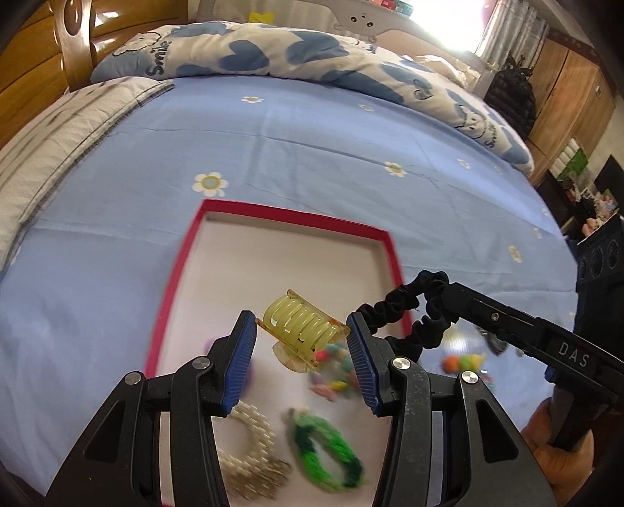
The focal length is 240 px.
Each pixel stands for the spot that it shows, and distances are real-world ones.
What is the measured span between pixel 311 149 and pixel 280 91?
30.3 cm

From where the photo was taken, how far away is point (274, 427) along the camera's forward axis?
0.493 feet

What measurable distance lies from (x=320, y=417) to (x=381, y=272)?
0.17 m

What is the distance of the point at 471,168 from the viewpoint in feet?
1.80

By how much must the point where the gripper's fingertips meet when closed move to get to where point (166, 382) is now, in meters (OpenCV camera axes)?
(-0.047, 0.009, -0.064)

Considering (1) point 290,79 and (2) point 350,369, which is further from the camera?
(1) point 290,79

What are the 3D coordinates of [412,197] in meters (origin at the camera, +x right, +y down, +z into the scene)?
(0.186, -0.099, 0.366)

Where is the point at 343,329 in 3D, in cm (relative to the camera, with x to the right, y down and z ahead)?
(2.1, 3.6, 11.5)

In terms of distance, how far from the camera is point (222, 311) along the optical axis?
7.86 inches

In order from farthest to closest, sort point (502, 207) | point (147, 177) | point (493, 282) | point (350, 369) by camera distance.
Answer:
point (502, 207) → point (493, 282) → point (147, 177) → point (350, 369)

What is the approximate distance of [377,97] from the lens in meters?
0.64

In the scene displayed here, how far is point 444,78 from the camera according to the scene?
2.427 ft

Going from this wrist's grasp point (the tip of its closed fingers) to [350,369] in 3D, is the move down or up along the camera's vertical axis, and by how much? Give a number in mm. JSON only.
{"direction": "down", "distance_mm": 62}

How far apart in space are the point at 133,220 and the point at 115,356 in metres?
0.16

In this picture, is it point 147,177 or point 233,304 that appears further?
point 147,177

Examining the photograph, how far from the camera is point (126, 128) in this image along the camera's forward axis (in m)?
0.34

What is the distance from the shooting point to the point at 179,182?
278 mm

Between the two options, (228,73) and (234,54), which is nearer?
(234,54)

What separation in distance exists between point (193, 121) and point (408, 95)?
68.5 centimetres

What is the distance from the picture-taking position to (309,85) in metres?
0.60

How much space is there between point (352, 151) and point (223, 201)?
27.6 centimetres

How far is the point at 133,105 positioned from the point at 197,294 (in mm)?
504

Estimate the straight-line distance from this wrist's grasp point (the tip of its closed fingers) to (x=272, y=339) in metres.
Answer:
0.08

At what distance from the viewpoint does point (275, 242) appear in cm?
25.6

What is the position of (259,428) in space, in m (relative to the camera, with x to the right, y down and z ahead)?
(-0.030, 0.121, 0.137)

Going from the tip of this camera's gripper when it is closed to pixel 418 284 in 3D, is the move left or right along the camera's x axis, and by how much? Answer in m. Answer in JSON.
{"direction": "right", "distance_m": 0.085}

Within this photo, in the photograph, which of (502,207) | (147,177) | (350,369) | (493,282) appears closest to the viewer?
(350,369)
